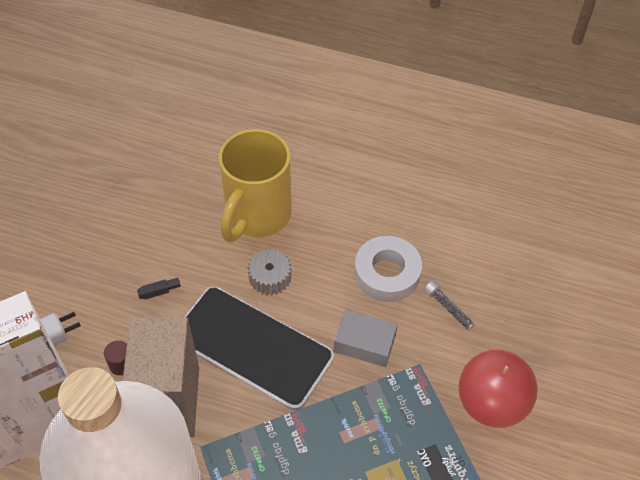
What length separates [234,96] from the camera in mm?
1000

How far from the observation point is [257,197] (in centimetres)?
83.5

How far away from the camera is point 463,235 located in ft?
2.935

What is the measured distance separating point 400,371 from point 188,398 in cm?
19.3

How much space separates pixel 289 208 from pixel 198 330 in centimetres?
15.9

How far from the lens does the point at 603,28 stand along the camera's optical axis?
2.279 m

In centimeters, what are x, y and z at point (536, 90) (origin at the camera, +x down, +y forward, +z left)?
(-36.7, 215.2, -53.2)

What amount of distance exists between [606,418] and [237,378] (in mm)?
333

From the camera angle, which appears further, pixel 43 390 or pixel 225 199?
pixel 225 199

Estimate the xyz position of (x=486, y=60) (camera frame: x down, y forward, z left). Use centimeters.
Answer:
(-45.2, 220.9, -42.0)

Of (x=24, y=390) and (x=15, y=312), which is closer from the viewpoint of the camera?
(x=15, y=312)

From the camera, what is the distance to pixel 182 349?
2.333 ft

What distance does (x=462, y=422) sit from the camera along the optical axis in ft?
2.559

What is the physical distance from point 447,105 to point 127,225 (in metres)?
0.382

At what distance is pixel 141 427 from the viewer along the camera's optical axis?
0.487m

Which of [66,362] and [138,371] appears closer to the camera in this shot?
[138,371]

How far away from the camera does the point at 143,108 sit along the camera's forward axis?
38.92 inches

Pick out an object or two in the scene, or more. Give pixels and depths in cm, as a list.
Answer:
- plug (158, 288): 84.2 cm
- box (165, 361): 70.5 cm
